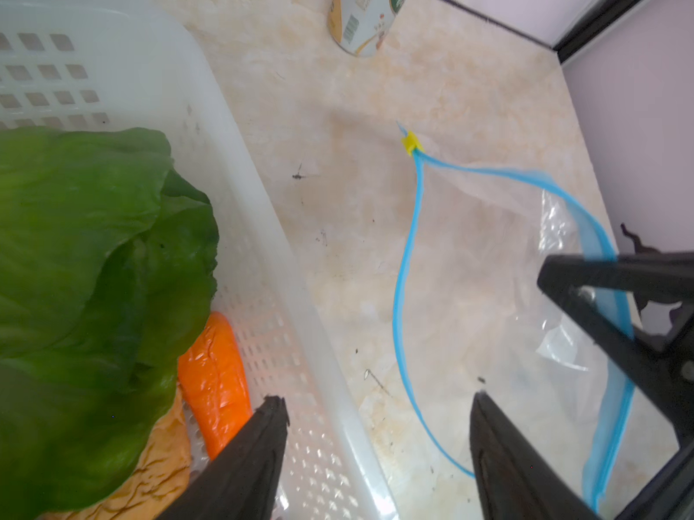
- Of pixel x=385, y=219 and pixel x=600, y=262, which lies nearer to the camera?
= pixel x=600, y=262
- depth of pixel x=572, y=111
I need it in cm.
= 51.3
- From the camera's point of view, is pixel x=67, y=412 or pixel x=325, y=170 farther away?
= pixel x=325, y=170
- depth from camera for pixel x=315, y=85
I need it in cm.
= 30.2
- Please give distance of pixel x=325, y=170 from pixel x=315, y=85. I need it in cm.
= 9.1
- How far off is pixel x=450, y=429 from whoever took this picture, in cm?
= 28.3
